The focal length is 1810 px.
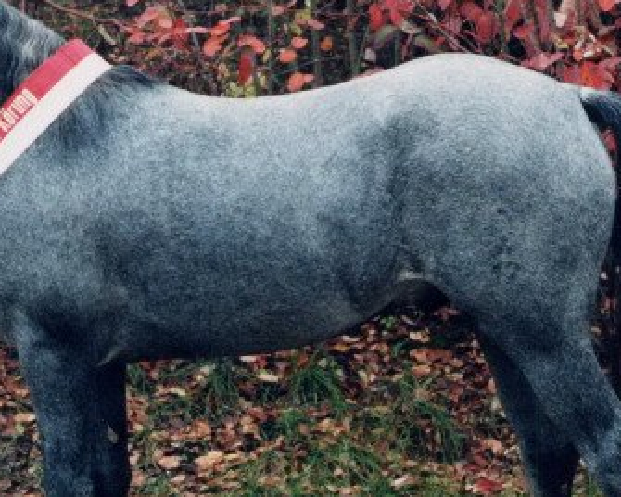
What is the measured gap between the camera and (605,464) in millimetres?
5526

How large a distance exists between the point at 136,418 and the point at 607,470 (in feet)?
11.5

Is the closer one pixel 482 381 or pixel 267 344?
pixel 267 344

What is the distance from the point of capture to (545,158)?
5523 millimetres

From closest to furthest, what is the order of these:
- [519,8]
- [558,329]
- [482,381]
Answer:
1. [558,329]
2. [519,8]
3. [482,381]

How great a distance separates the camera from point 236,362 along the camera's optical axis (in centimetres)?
881

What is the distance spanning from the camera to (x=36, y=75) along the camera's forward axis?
5.75 m

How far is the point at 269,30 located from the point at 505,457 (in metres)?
2.33

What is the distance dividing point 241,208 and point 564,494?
4.71ft

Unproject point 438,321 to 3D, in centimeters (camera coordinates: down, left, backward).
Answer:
(37, -64, -909)

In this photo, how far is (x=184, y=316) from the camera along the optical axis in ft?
18.7

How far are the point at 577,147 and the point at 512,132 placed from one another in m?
0.21

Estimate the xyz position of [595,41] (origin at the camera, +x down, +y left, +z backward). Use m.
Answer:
(-0.83, -1.14, -7.26)

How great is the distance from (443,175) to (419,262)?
29 centimetres

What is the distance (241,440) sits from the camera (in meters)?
8.37

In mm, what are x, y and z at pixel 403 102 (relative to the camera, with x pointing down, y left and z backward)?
(-452, -287, -5615)

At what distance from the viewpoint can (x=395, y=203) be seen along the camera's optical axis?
560 cm

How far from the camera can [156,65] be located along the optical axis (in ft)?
29.0

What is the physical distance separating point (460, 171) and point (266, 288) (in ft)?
2.32

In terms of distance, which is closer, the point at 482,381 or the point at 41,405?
the point at 41,405

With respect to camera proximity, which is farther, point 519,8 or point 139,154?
point 519,8

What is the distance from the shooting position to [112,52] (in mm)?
9964

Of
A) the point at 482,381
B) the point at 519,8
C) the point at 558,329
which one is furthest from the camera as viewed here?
the point at 482,381
